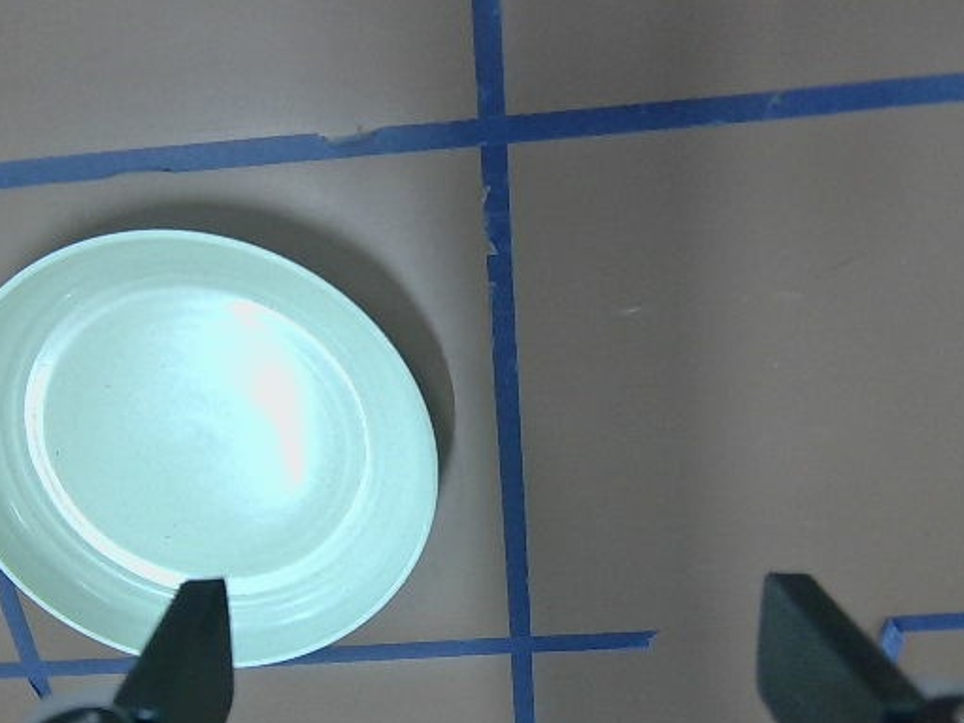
- finger-to-plate at [174, 408] gap: 9.2 inches
